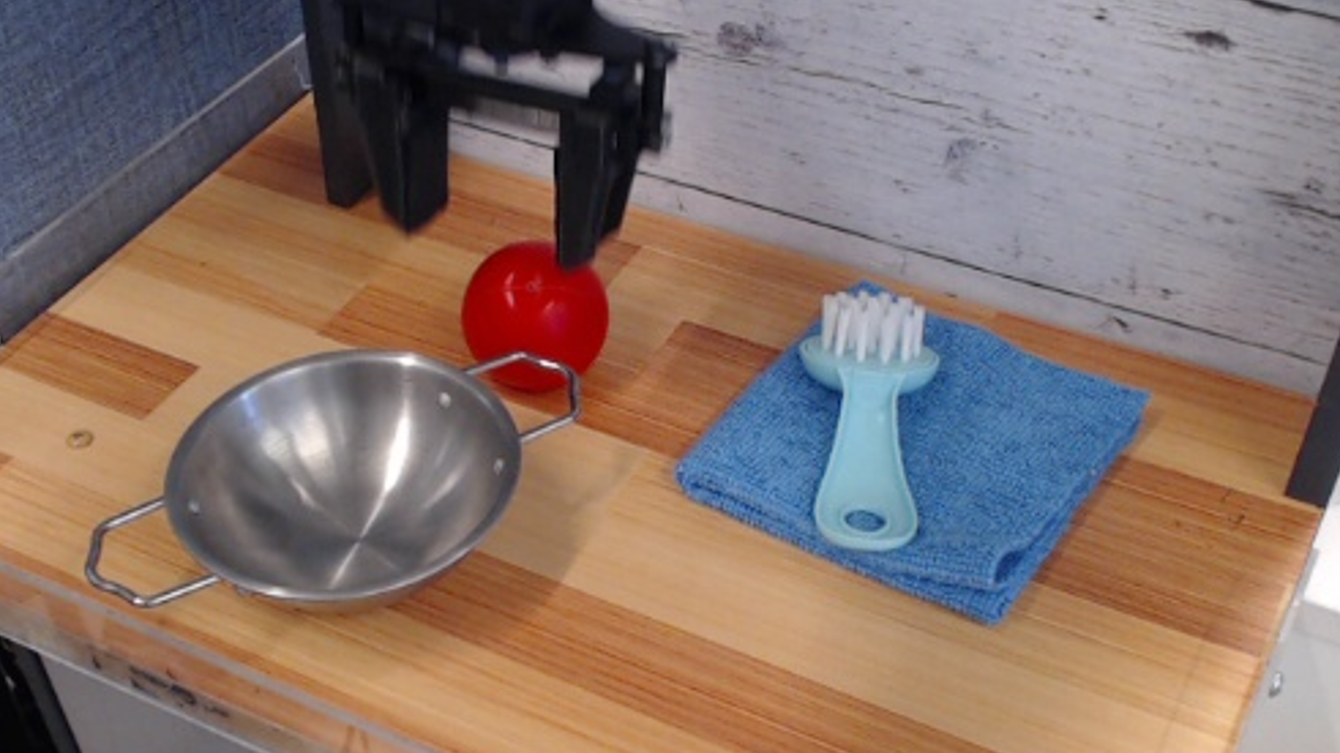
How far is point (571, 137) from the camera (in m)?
0.454
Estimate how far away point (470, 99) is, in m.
0.471
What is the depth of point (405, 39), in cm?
47.3
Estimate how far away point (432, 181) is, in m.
0.504
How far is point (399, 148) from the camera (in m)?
0.479
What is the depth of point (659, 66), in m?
0.443
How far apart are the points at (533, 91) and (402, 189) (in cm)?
5.1
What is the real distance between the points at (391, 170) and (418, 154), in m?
0.011
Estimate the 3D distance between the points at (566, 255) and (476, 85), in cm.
5.4
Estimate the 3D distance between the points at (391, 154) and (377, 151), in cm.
0.4
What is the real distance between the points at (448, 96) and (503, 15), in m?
0.037
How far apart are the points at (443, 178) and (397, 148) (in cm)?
3.3
